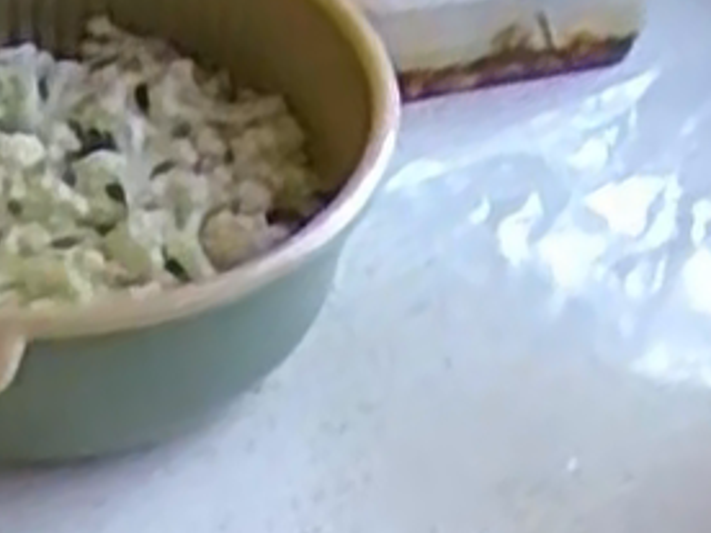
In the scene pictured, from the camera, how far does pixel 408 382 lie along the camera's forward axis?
1.991 feet

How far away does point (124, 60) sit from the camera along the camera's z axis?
67.2 cm

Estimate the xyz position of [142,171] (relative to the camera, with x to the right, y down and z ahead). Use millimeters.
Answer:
(-73, -33, 617)

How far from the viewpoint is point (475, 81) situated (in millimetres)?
743

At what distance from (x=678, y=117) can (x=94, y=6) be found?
0.23 meters

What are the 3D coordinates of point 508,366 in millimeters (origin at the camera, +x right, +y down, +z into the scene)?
(52, 34, 612)

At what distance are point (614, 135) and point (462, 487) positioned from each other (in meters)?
0.15

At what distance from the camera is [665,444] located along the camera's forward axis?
0.58 metres

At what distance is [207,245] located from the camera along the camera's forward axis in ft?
1.97

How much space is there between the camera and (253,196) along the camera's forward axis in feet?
2.01

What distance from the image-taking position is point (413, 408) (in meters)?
0.60

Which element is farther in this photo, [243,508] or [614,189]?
[614,189]

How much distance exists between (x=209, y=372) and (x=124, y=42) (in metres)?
0.16

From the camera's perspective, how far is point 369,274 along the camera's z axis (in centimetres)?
61.9

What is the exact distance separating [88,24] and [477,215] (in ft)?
0.58

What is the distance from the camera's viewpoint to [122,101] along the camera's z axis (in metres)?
0.65

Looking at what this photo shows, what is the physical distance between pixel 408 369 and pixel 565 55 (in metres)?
0.20

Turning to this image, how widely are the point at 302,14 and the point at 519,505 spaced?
18.6 centimetres

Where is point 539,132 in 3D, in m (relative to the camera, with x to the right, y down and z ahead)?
(0.066, -0.048, 0.647)
